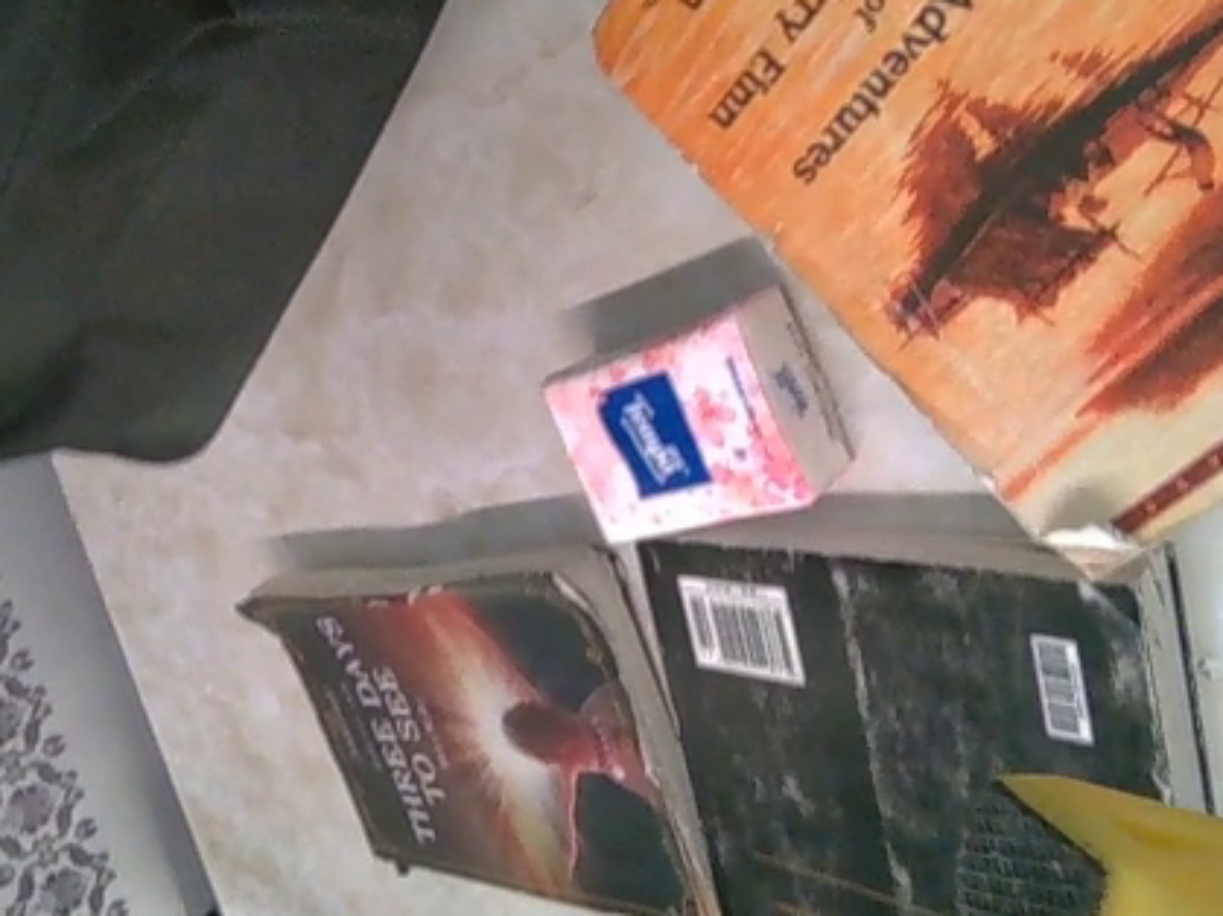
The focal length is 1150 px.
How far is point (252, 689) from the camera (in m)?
0.60
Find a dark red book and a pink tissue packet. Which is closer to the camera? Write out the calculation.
Dark red book: pixel (483, 754), depth ~ 44.7 cm
Pink tissue packet: pixel (699, 415), depth ~ 30.2 cm
Compare the depths: 30.2 < 44.7
Closer to the camera: pink tissue packet
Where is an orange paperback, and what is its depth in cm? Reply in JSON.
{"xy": [1023, 126], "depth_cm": 22.8}
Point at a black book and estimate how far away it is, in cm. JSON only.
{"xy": [906, 771], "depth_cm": 30.2}
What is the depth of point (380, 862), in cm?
55.8
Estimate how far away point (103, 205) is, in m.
0.25
